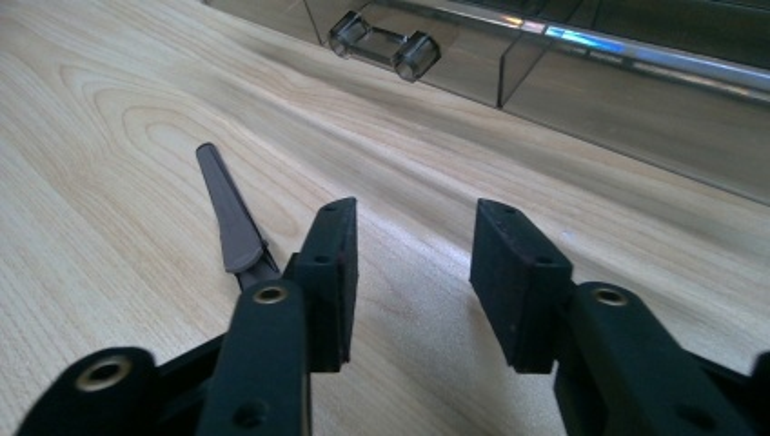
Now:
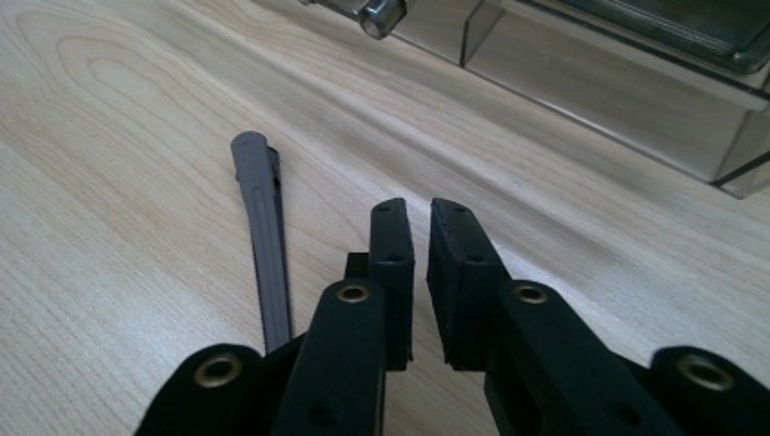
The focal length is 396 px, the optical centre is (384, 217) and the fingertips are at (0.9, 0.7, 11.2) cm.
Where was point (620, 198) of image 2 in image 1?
[692, 249]
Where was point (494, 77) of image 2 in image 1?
[536, 117]
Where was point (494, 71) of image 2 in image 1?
[536, 113]
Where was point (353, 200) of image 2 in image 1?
[385, 250]
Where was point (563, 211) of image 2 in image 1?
[624, 262]
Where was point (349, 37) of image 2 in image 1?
[387, 97]
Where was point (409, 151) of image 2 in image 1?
[446, 200]
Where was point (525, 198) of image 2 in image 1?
[578, 248]
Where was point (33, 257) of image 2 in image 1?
[62, 302]
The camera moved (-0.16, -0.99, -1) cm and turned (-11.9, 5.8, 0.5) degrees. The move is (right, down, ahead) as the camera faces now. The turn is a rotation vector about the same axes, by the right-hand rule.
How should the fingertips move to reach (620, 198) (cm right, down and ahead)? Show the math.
Match in image 1: (692, 249)
Lens distortion: small
Corrected for the turn = (692, 249) rotated by (11.9, -5.8, -0.5) degrees = (633, 165)
Disparity in y = 165 - 198 = -33 px
Pixels from centre = 165 - 217 = -52 px
Depth = (focal length * move down - pixels from centre * move ahead) / disparity = (396 * (-0.99) - (-52) * (-1)) / (-33) = (-392.04 - 52) / (-33) = -444.04 / (-33) = 13.5 cm
Right of the camera = (x - centre x) * depth / focal length = (620 - 384) * 13.5 / 396 = 8.0 cm
Down from the camera = (y - centre y) * depth / focal length = (198 - 217) * 13.5 / 396 = -0.6 cm
From the fingertips = (right, down, depth) - fingertips = (8.0, -0.6, 13.5) - (0.9, 0.7, 11.2) = (7.1, -1.3, 2.3) cm
Between the fingers? no
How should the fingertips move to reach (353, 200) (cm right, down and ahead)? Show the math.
Match in image 1: (385, 250)
Lens distortion: small
Corrected for the turn = (385, 250) rotated by (11.9, -5.8, -0.5) degrees = (344, 167)
Disparity in y = 167 - 200 = -33 px
Pixels from centre = 167 - 217 = -50 px
Depth = (focal length * move down - pixels from centre * move ahead) / disparity = (396 * (-0.99) - (-50) * (-1)) / (-33) = (-392.04 - 50) / (-33) = -442.04 / (-33) = 13.4 cm
Right of the camera = (x - centre x) * depth / focal length = (353 - 384) * 13.4 / 396 = -1.0 cm
Down from the camera = (y - centre y) * depth / focal length = (200 - 217) * 13.4 / 396 = -0.6 cm
From the fingertips = (right, down, depth) - fingertips = (-1.0, -0.6, 13.4) - (0.9, 0.7, 11.2) = (-1.9, -1.3, 2.2) cm
Between the fingers? no
